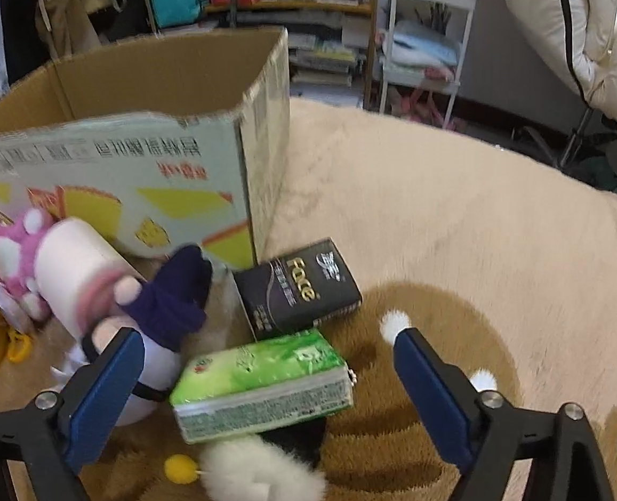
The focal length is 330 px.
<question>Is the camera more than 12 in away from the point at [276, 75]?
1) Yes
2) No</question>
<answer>2</answer>
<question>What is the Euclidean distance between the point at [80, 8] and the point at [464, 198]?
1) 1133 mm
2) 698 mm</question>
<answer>1</answer>
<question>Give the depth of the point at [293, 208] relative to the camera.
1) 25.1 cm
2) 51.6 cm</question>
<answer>1</answer>
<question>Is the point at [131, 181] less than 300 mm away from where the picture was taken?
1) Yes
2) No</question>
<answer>1</answer>
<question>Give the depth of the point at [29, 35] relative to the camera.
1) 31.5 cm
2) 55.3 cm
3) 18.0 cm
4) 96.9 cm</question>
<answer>2</answer>
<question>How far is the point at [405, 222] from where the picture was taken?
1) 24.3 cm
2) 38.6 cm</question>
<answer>1</answer>
